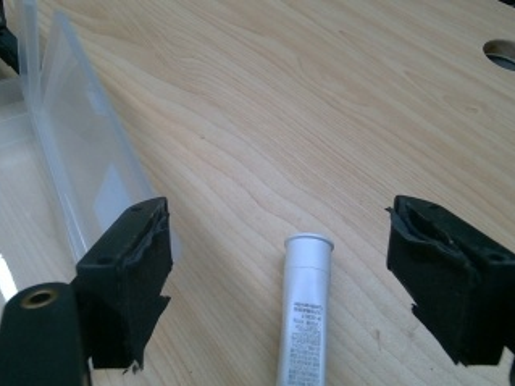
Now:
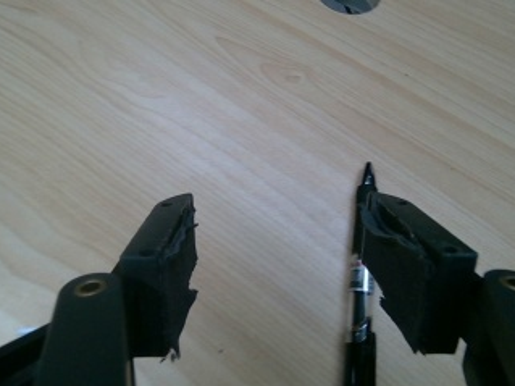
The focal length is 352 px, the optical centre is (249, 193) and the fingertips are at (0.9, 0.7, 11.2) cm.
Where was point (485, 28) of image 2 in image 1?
out of view
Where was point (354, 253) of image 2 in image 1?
out of view
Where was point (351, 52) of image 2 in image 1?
out of view
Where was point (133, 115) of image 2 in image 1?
[344, 114]
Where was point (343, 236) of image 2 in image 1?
out of view
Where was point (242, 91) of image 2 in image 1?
[431, 112]
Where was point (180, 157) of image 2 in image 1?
[385, 149]
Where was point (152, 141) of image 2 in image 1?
[360, 133]
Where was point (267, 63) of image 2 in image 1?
[449, 96]
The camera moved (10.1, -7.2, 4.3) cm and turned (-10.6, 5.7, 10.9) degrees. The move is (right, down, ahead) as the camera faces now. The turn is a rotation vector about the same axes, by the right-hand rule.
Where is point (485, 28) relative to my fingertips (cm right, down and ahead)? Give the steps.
Same point in image 1: out of view, so can't triangulate
Depth ≈ 25.4 cm
Right of the camera ≈ 17.2 cm
Down from the camera ≈ -12.1 cm
From the fingertips = (right, down, depth) - fingertips = (17.2, -12.1, 25.4) - (0.9, 0.7, 11.2) = (16.3, -12.8, 14.2) cm
If I closed now, would that point be between the fingertips? no
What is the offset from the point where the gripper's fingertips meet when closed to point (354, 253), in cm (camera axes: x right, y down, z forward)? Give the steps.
Same point in image 1: out of view, so can't triangulate
Depth ≈ 18.3 cm
Right of the camera = (x - centre x) × depth / focal length = (354 - 249) × 18.3 / 352 = 5.5 cm
Down from the camera = (y - centre y) × depth / focal length = (253 - 193) × 18.3 / 352 = 3.1 cm
From the fingertips = (right, down, depth) - fingertips = (5.5, 3.1, 18.3) - (0.9, 0.7, 11.2) = (4.6, 2.4, 7.1) cm
If I closed now, would that point be between the fingertips? no
